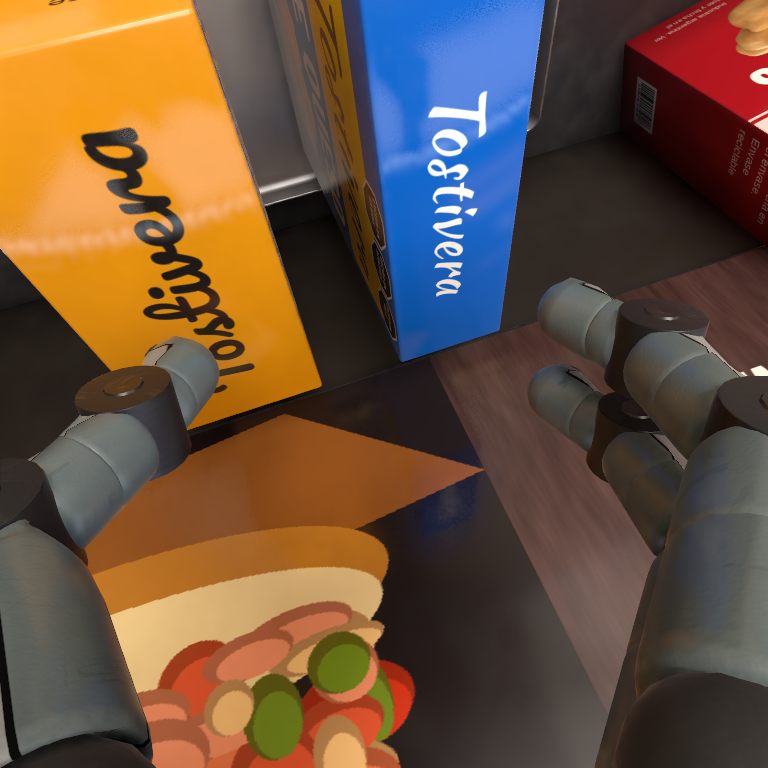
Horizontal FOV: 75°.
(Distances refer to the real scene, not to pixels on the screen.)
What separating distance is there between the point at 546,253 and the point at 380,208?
21.8 centimetres

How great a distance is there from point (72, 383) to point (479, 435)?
259 millimetres

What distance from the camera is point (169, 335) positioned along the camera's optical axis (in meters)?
0.17

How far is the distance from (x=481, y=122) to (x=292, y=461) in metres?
0.19

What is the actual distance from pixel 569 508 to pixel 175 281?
0.20m

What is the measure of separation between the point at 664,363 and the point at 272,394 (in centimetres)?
16.4

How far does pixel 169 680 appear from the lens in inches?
8.49

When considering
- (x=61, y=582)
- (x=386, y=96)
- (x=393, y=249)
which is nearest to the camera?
(x=61, y=582)

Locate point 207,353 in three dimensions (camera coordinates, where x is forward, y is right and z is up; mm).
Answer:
(124, -44, 8)

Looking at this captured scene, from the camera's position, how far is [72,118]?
0.384 ft

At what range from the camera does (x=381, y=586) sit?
0.23 metres

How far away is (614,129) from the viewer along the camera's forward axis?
0.42m

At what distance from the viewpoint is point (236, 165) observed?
13.7 cm

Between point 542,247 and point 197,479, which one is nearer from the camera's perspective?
point 197,479

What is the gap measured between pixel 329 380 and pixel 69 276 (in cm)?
17.1

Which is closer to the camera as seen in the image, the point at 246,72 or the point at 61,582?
the point at 61,582

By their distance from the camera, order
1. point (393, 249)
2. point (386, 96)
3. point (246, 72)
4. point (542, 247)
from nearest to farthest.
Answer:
1. point (386, 96)
2. point (393, 249)
3. point (246, 72)
4. point (542, 247)

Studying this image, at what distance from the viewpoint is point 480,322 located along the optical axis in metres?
0.23

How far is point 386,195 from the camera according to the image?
0.525 feet

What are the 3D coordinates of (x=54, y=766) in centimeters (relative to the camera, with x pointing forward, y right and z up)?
(4.5, -3.0, -3.5)

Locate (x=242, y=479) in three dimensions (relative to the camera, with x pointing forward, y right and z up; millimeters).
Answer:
(267, -75, -51)

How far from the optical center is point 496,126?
0.504 ft

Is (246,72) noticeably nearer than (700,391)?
No
